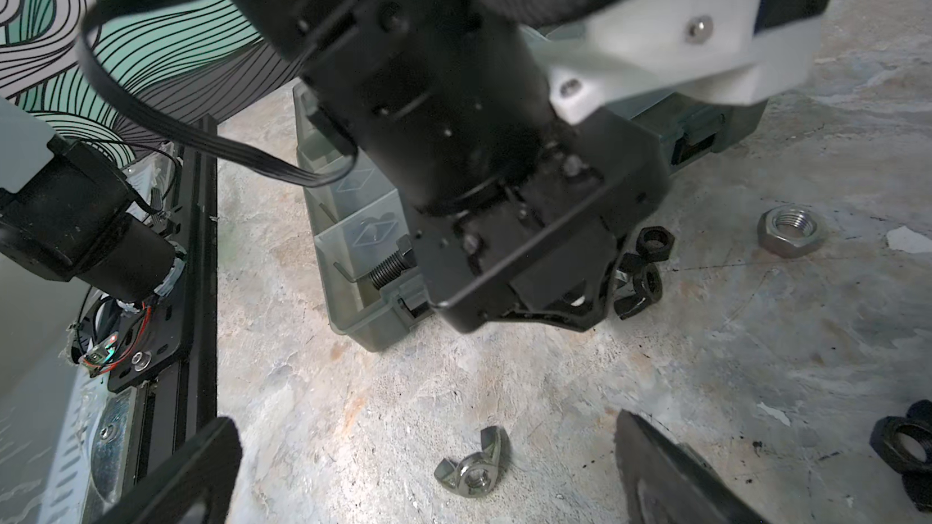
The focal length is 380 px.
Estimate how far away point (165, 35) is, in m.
0.516
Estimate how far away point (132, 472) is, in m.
0.259
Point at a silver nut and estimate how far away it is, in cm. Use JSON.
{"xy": [791, 227], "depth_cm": 20.2}
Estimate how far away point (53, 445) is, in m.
0.299
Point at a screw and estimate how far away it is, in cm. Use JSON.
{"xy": [701, 26], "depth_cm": 11.4}
